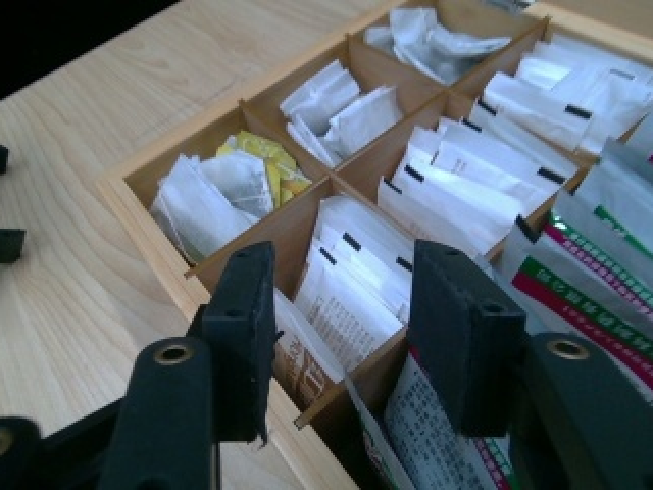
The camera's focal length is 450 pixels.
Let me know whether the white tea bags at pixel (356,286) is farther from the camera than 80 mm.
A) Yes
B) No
A
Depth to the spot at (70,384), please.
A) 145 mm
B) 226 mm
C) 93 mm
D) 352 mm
B
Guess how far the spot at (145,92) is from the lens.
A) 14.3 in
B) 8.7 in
A
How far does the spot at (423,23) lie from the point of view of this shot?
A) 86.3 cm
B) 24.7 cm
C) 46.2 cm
B
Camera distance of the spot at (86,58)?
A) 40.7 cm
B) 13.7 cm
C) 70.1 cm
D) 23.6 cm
A
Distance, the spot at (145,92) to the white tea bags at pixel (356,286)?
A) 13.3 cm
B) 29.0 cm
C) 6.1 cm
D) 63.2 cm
B
